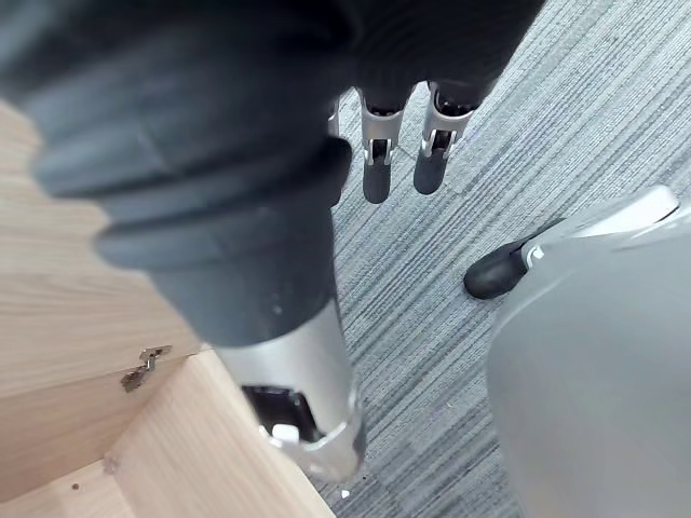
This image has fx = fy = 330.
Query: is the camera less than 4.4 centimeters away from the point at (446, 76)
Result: no
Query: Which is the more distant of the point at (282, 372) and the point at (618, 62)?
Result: the point at (618, 62)
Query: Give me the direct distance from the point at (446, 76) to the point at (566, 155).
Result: 58.1 centimeters
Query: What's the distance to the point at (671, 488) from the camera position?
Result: 8.5 centimeters
